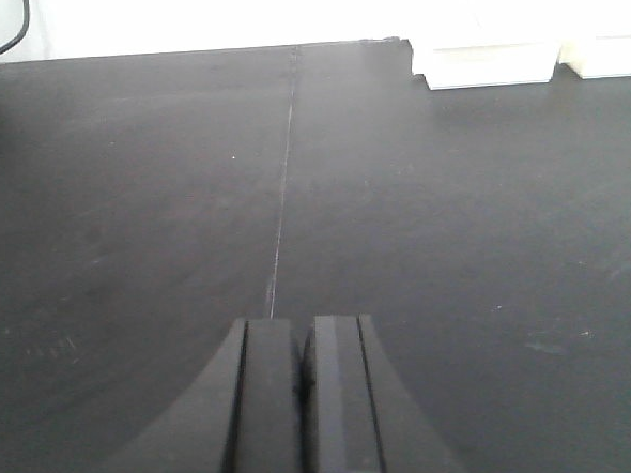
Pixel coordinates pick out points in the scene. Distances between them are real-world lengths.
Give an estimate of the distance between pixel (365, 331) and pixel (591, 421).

20.8 cm

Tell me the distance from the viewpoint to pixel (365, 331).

10.7 cm

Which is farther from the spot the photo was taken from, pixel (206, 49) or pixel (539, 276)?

pixel (206, 49)

